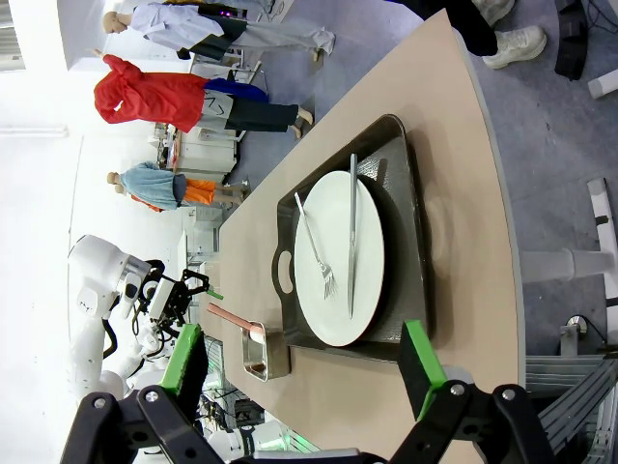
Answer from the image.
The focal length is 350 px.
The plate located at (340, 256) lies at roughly 0.5 meters from the camera.
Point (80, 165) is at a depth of 4.3 meters.
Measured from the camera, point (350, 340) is 0.5 meters away.
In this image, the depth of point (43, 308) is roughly 3.7 meters.
